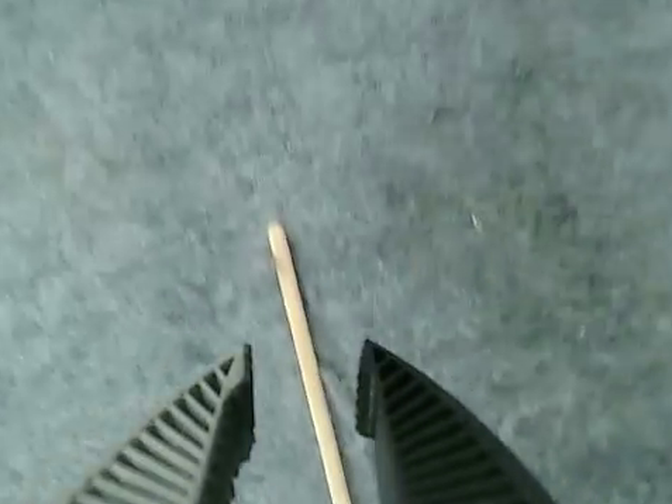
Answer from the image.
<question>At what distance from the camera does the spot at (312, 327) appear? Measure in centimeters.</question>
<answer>I'd say 21.5 cm.</answer>
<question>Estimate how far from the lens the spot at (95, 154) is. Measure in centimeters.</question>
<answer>Estimated at 23.6 cm.</answer>
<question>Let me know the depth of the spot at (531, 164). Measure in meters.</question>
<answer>I'd estimate 0.215 m.</answer>
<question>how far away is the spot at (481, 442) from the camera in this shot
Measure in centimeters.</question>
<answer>I'd say 10.0 cm.</answer>
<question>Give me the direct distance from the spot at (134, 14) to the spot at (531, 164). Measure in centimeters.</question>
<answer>Straight line: 15.8 cm.</answer>
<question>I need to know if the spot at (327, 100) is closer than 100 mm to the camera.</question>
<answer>no</answer>
